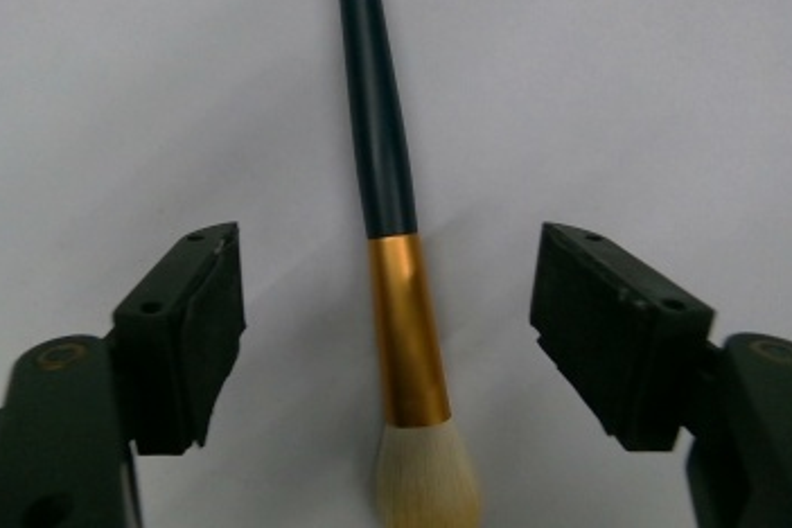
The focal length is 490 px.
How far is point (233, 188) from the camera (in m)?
0.13
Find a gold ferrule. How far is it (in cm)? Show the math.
Location: (409, 355)
Opposite edges: (387, 237), (420, 426)
Size in the image = √((420 − 387)² + (426 − 237)²) = 192 px
True size ≈ 4.6 cm
Depth = focal length × true size ÷ size in the image = 490 × 4.6 ÷ 192 = 11.7 cm
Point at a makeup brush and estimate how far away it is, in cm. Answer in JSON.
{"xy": [429, 499], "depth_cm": 11.7}
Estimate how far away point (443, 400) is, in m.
0.12
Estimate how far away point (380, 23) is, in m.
0.12
